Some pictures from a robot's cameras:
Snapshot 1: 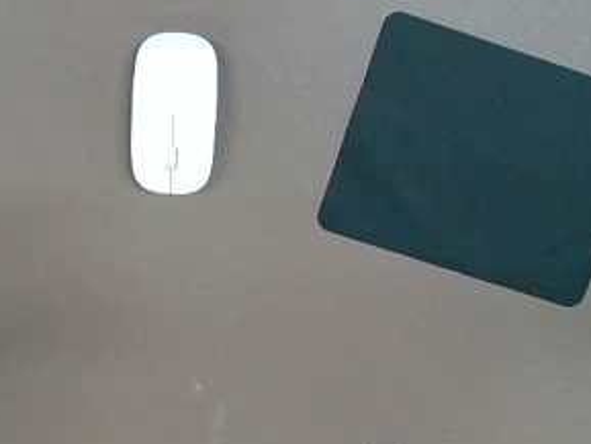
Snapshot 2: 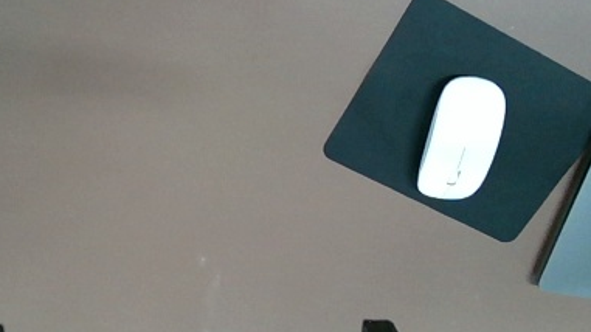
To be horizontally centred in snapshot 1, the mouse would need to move right.
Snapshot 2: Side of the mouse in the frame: right.
